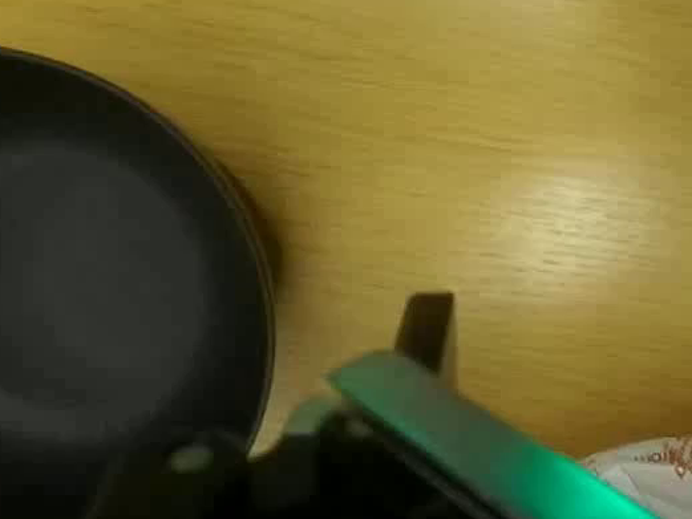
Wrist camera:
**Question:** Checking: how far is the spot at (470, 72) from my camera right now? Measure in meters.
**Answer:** Maybe 0.346 meters.

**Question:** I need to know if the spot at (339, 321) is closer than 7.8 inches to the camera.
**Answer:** No

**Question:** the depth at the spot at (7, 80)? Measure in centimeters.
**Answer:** 34.2 centimeters, roughly.

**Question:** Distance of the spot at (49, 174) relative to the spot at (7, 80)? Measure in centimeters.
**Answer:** Around 4.7 centimeters, point to point.

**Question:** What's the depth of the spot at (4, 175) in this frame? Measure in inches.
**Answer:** About 15.1 inches from the camera.

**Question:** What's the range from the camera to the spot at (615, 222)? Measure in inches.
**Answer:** Roughly 13.9 inches.

